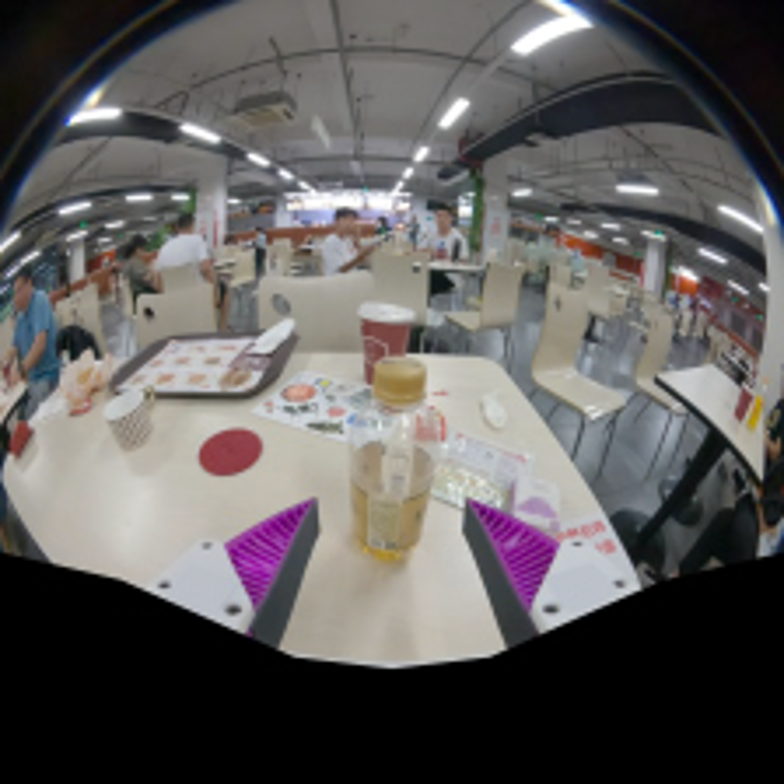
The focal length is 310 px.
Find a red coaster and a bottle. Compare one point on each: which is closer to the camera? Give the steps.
Red coaster: pixel (229, 453), depth ≈ 34.5 cm
Bottle: pixel (397, 442), depth ≈ 16.7 cm
Comparison: 16.7 < 34.5
Answer: bottle
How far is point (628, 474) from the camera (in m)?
1.351
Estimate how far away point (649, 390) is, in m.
1.235
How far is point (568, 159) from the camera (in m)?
3.710
